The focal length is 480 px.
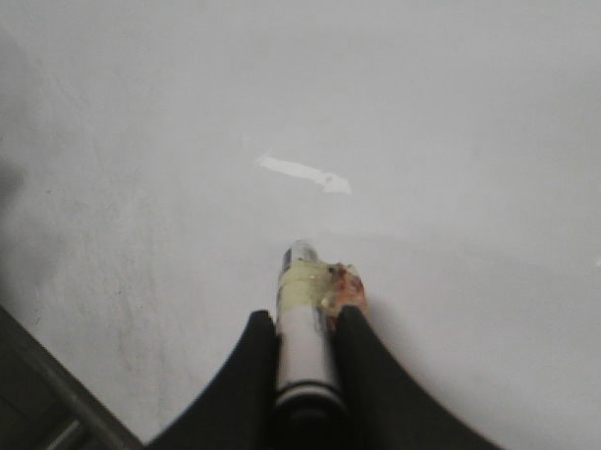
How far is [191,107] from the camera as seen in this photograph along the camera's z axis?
0.265m

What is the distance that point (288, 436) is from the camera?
8.2 centimetres

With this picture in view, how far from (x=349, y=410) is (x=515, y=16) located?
0.150m

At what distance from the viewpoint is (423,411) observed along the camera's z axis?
7.3 cm

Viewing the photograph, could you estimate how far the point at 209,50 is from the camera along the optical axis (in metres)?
0.257

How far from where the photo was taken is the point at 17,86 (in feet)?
1.265

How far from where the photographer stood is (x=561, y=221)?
0.159 meters

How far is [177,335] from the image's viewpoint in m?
0.273

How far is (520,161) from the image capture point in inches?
6.53

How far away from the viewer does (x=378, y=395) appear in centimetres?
7.8

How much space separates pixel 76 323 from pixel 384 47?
0.895 ft

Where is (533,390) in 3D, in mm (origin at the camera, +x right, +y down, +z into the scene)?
(79, 56, 164)

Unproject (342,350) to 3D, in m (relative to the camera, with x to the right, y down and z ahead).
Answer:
(0.008, 0.025, 0.095)

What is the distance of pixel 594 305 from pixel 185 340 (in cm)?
19.9

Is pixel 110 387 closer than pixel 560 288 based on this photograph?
No

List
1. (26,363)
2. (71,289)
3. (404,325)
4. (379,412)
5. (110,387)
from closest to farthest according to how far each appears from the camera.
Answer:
1. (379,412)
2. (404,325)
3. (110,387)
4. (71,289)
5. (26,363)

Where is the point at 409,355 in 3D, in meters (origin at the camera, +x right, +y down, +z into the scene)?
(0.043, 0.051, 0.190)

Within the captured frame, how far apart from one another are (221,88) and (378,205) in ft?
0.366

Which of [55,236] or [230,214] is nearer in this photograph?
[230,214]

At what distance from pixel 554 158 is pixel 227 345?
0.173m

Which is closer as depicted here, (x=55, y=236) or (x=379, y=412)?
(x=379, y=412)

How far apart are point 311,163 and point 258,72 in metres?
0.058

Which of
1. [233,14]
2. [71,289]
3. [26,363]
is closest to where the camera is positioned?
[233,14]
